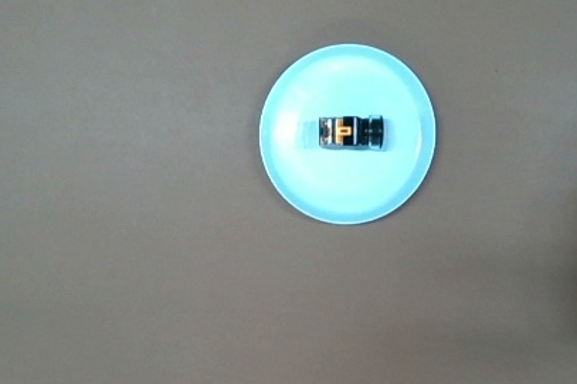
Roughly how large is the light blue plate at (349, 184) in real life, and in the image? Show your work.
Real size ≈ 18.5 cm
Edges: (348, 44), (348, 223)
Size in the image = 223 − 44 = 179 px
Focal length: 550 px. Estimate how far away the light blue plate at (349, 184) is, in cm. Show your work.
Depth = focal length × real size ÷ size in the image = 550 × 18.5 ÷ 179 = 56.8 cm
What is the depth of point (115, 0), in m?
0.585
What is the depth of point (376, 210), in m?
0.595
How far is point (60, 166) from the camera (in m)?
0.619
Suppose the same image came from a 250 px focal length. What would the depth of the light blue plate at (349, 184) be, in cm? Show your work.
Depth = focal length × real size ÷ size in the image = 250 × 18.5 ÷ 179 = 25.8 cm
